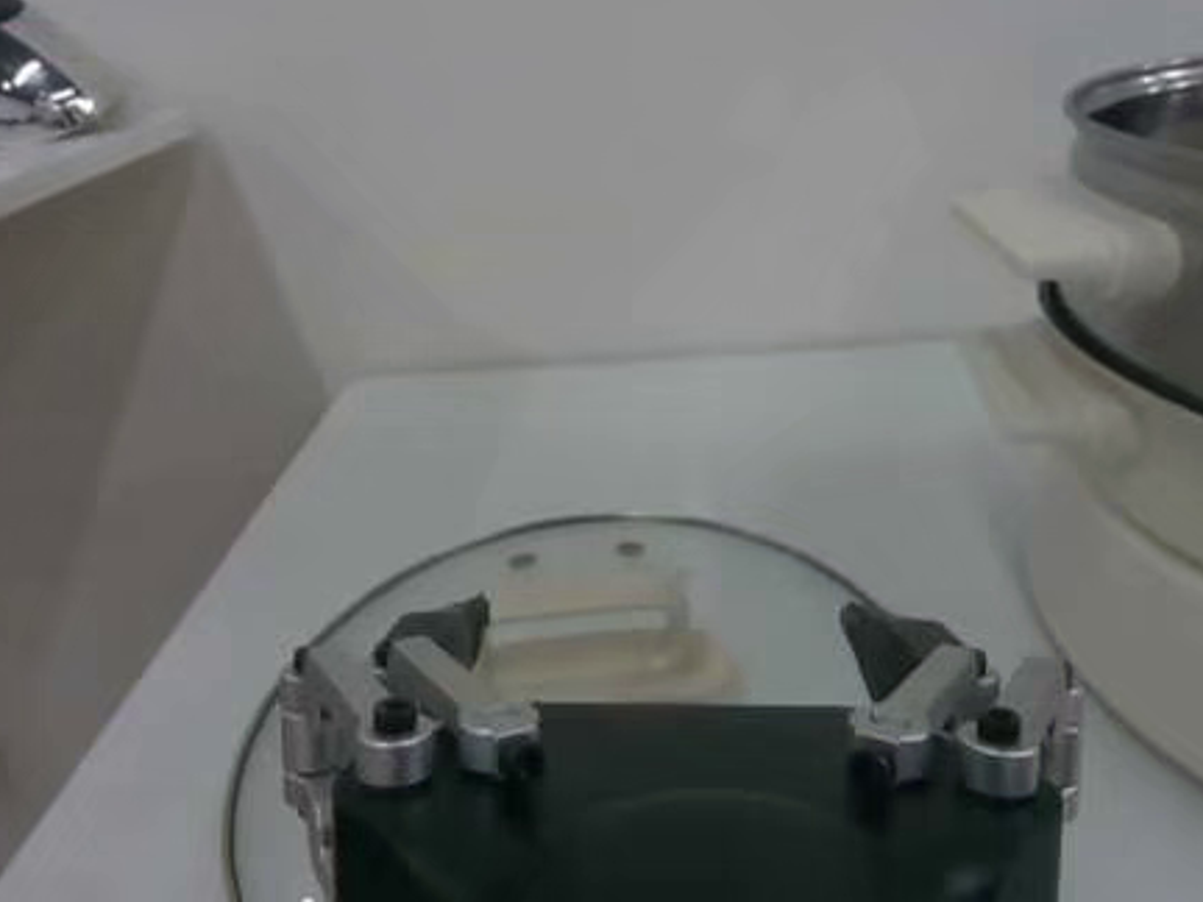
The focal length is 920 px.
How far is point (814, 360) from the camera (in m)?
0.662
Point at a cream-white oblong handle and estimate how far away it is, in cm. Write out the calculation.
Location: (1056, 232)
Opposite edges: (953, 207), (1178, 258)
Size in the image = √((1178 - 953)² + (258 - 207)²) = 231 px
True size ≈ 8.0 cm
Depth = focal length × true size / size in the image = 920 × 8.0 / 231 = 31.9 cm
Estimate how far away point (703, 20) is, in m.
0.595
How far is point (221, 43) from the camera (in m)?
0.620
